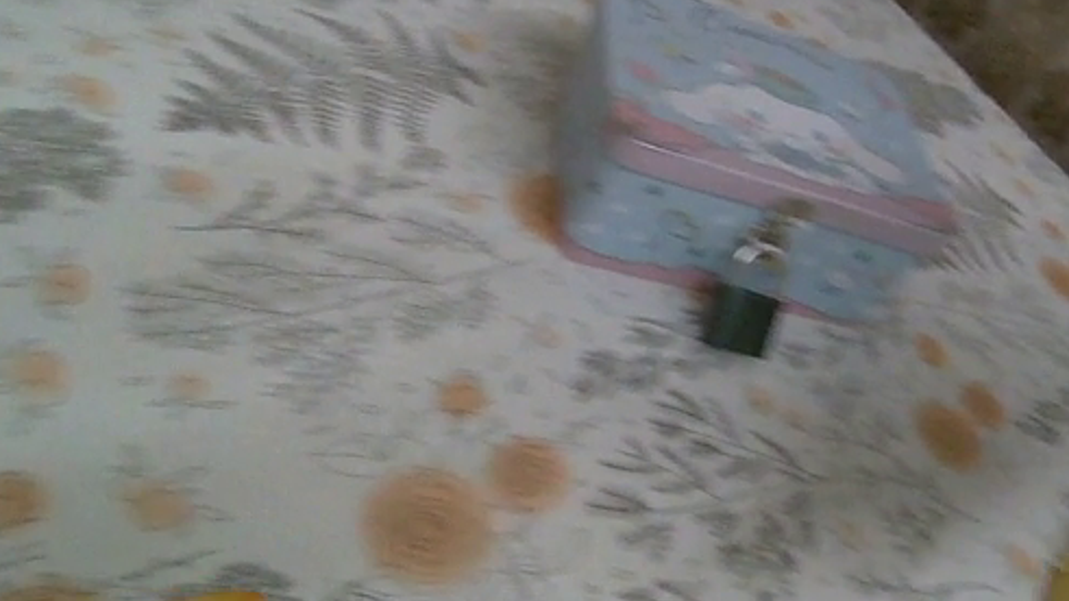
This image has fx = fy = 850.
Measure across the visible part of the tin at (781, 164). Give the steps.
Real span ≈ 19.0 cm
Edges: (562, 107), (949, 209)
Span in pixels = √((949 − 562)² + (209 − 107)²) = 400 px
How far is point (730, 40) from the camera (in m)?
0.415
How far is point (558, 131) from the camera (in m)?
0.426
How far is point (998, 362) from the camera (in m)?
0.475
